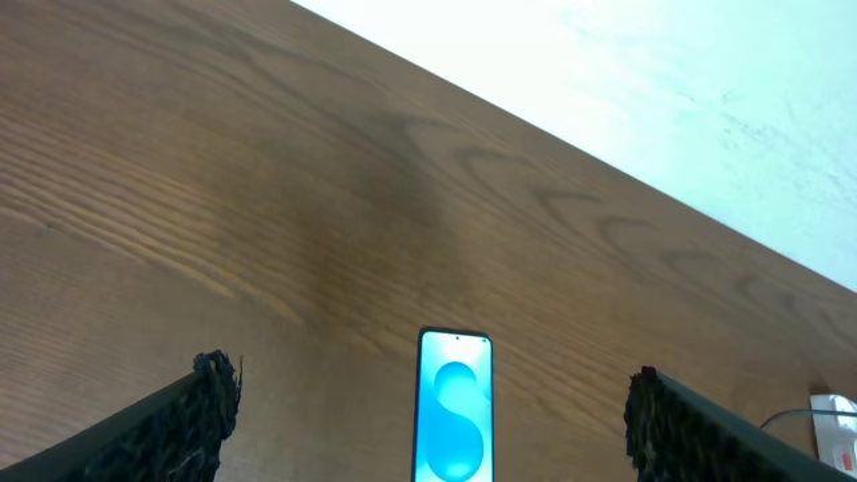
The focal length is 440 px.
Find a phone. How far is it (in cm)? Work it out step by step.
Location: (453, 413)
Endpoints: (415, 405), (493, 405)
Apparent span = 493 − 415 = 78 px
Physical span ≈ 7.5 cm
Distance from the camera = focal length × physical span ÷ apparent span = 440 × 7.5 ÷ 78 = 42.3 cm
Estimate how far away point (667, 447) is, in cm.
8.6
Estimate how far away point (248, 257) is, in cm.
39.2
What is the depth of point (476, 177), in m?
0.517
